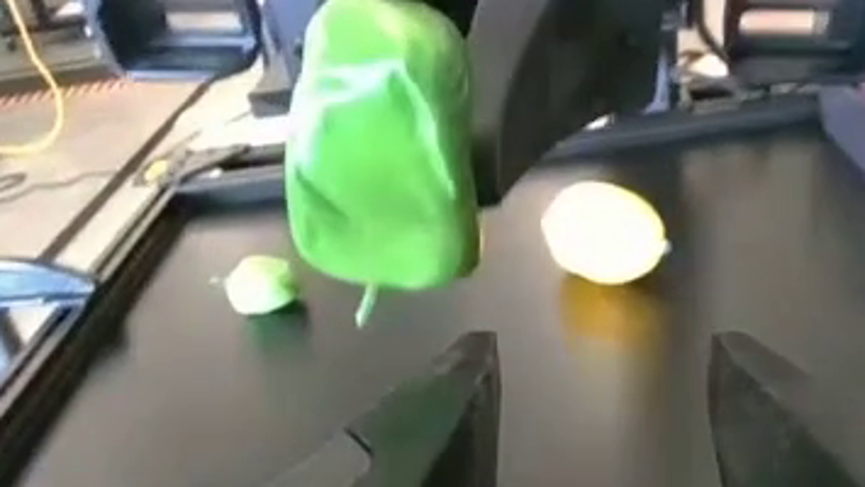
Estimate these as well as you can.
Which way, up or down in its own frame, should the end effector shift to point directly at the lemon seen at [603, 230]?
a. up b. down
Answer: b
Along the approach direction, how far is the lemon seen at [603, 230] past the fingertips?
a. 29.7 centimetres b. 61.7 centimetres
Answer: a
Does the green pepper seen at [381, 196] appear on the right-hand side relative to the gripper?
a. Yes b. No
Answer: b
